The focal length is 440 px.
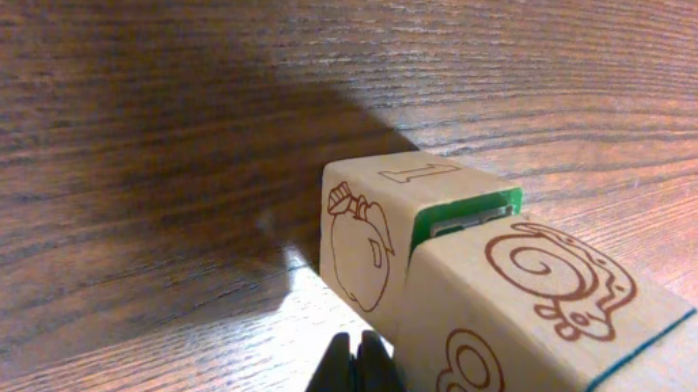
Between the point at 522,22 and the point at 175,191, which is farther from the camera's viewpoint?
the point at 522,22

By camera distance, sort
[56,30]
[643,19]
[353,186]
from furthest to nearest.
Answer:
[643,19] → [353,186] → [56,30]

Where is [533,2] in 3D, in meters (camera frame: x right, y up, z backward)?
(0.049, 0.052, -0.116)

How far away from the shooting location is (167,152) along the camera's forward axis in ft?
0.255

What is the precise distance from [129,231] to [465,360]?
61mm

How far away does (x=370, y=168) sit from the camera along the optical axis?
9.4cm

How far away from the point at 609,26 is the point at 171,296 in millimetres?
148

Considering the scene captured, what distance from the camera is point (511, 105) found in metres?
0.124

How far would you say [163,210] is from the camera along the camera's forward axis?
0.265 ft

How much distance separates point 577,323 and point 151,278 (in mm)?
73

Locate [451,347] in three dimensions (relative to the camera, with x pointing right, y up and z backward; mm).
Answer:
(16, -24, -70)

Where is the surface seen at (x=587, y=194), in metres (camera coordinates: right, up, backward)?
(0.090, 0.000, -0.164)

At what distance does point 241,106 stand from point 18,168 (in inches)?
1.41

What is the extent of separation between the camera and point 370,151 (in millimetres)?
102

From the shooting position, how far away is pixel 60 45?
0.065m

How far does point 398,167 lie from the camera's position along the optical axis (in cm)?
9.5

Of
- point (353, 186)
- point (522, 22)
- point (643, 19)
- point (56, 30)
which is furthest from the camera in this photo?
point (643, 19)

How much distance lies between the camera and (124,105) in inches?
2.83

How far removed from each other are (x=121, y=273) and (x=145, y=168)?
2.0 cm

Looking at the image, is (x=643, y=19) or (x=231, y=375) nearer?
(x=231, y=375)

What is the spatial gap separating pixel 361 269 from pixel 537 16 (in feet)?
0.278

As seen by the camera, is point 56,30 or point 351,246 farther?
point 351,246

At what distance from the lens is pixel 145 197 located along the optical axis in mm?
78
